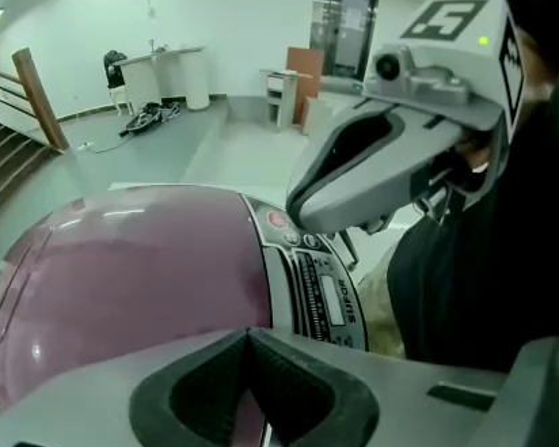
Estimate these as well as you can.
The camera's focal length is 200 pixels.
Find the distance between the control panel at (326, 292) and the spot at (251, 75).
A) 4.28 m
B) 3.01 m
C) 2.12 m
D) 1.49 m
B
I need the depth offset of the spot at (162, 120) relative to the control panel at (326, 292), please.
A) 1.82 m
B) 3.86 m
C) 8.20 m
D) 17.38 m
A
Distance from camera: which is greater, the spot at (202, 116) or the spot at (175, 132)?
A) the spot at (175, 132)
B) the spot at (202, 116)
B
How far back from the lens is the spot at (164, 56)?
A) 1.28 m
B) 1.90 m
B
